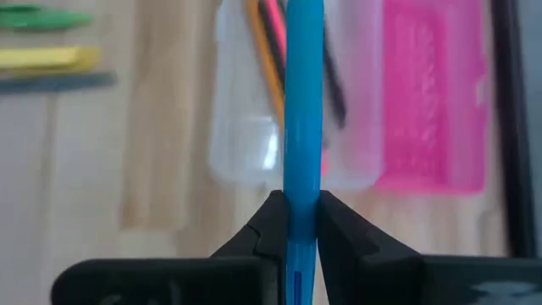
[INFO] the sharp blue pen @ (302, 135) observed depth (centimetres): 9.0
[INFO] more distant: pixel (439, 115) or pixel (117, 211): pixel (439, 115)
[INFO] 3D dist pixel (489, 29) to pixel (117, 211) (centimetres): 45.1
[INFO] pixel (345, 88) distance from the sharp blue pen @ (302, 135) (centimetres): 18.1
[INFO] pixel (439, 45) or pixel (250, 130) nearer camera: pixel (250, 130)
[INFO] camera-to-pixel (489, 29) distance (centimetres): 33.9
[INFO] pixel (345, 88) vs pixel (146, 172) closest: pixel (146, 172)
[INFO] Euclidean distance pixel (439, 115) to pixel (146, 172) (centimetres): 29.2
